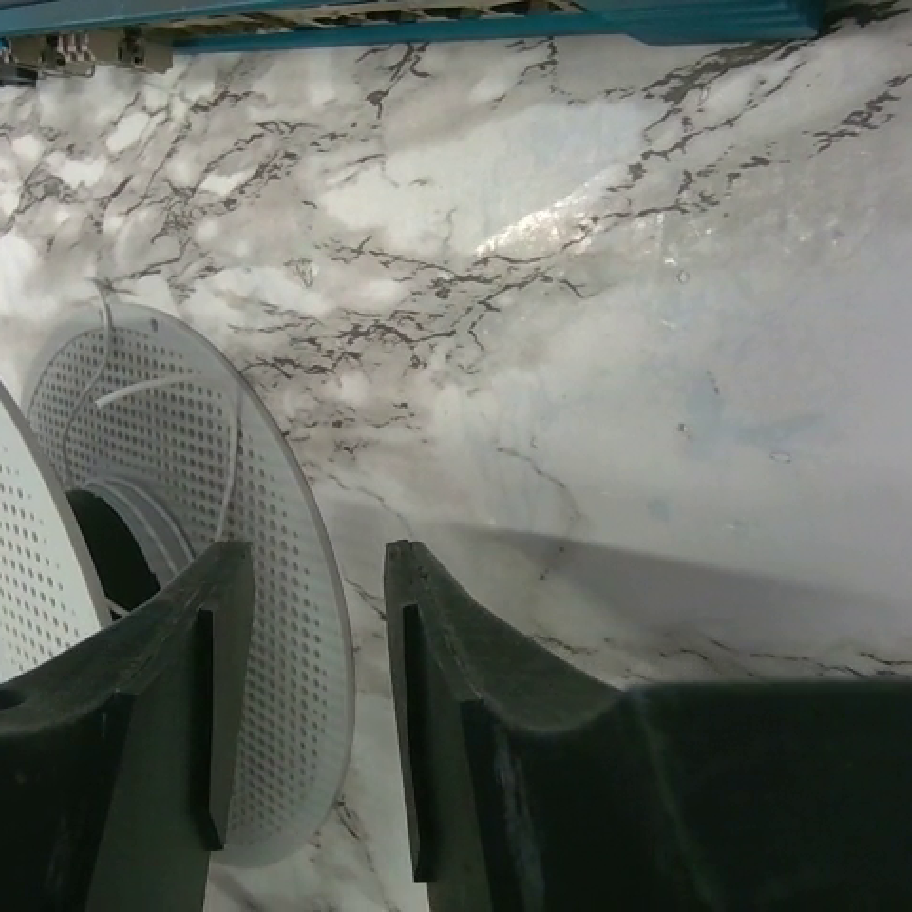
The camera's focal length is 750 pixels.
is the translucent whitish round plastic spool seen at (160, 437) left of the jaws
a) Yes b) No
a) Yes
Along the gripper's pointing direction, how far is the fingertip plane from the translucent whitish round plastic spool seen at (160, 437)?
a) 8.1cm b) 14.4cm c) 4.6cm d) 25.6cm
a) 8.1cm
